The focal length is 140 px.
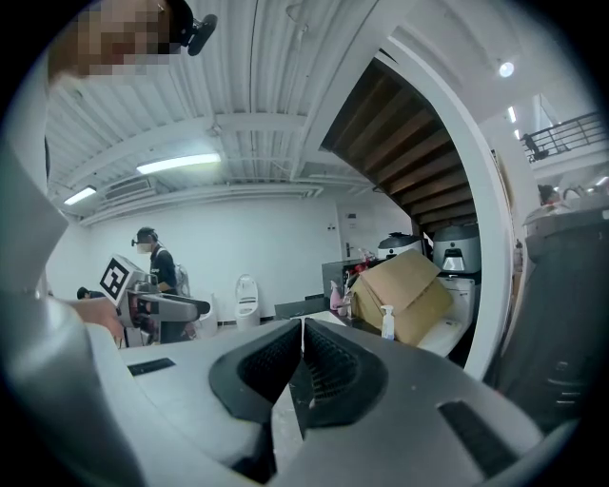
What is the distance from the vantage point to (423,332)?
0.532 metres

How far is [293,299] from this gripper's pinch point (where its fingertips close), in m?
2.883

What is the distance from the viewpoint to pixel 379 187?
77.87 inches

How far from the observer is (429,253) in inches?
59.36

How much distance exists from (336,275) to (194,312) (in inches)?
51.55

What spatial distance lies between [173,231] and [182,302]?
3.199 m

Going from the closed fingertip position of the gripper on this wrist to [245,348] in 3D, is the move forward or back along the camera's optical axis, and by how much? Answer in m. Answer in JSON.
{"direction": "back", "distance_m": 0.049}

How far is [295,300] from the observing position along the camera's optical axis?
2799mm

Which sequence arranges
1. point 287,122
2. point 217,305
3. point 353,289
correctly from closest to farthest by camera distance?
point 353,289 → point 287,122 → point 217,305

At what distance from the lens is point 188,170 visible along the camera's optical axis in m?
1.879

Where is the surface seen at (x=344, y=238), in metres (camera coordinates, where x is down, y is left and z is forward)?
(-0.171, -0.928, 3.251)

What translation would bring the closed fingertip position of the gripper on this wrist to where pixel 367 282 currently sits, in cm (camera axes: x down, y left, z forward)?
(12.5, -31.3, 54.9)

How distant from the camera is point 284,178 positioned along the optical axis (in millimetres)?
2748

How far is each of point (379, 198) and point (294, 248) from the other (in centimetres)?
277.6

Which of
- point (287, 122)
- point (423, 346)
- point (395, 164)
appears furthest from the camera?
point (395, 164)

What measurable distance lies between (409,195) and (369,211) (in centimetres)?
162.9

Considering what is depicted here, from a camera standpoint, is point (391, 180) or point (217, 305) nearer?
point (391, 180)

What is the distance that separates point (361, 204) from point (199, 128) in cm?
352.4

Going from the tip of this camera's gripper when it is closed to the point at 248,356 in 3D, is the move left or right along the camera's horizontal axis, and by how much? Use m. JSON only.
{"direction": "left", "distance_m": 0.018}

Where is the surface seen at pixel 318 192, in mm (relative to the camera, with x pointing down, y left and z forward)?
(-1091, -274, 2833)

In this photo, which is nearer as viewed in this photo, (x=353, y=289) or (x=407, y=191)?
(x=353, y=289)

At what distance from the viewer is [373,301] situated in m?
0.663

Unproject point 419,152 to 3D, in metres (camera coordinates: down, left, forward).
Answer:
(-1.062, -1.301, 1.203)

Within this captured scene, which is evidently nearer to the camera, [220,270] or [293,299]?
[220,270]

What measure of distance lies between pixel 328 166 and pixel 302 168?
0.630 m

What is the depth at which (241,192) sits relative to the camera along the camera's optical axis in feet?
7.900

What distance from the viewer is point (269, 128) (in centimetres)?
137.4
